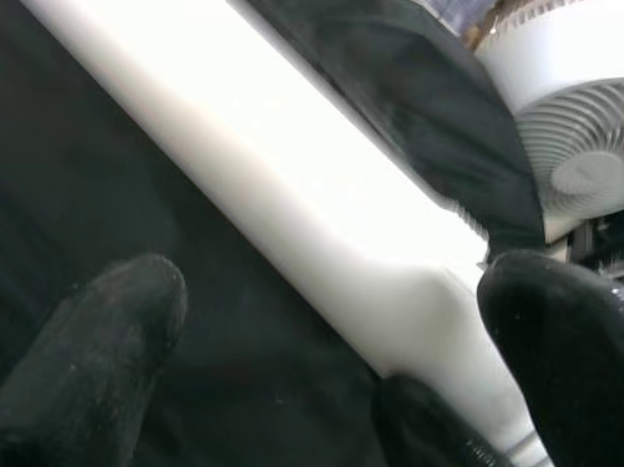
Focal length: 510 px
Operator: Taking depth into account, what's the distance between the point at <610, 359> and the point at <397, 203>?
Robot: That's roughly 52 mm.
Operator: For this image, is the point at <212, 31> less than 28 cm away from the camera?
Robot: yes
